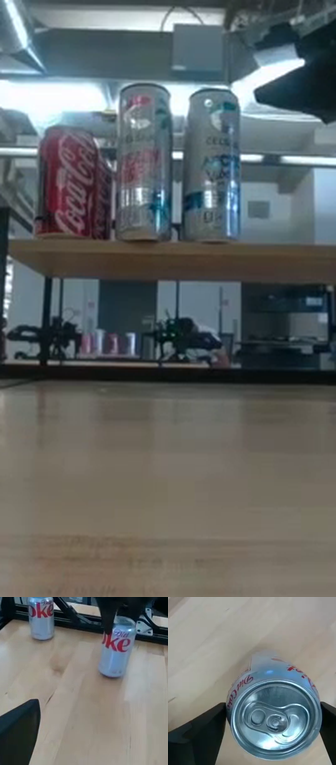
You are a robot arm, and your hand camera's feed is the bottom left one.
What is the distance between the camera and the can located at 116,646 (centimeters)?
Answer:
Roughly 42.1 cm.
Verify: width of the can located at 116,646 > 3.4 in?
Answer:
no
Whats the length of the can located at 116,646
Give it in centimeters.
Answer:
Roughly 13.0 cm at its longest.
